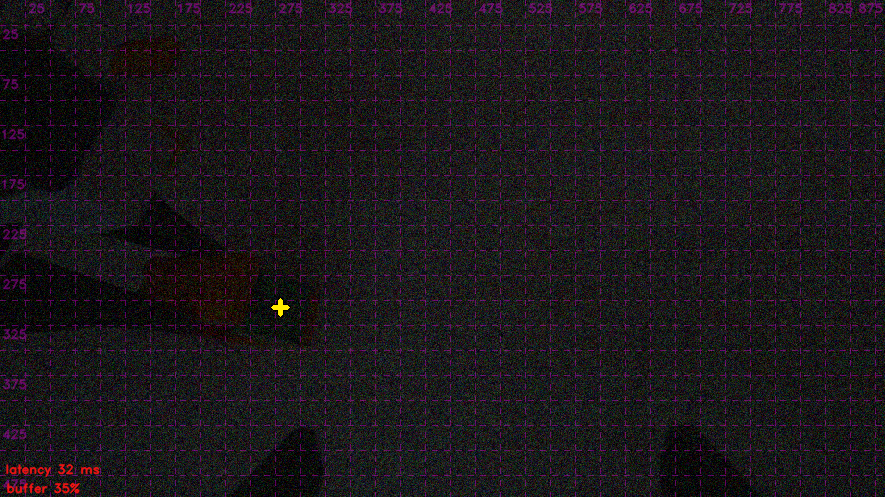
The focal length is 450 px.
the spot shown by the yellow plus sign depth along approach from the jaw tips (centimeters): 13.3
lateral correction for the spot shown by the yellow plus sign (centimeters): left by 11.5
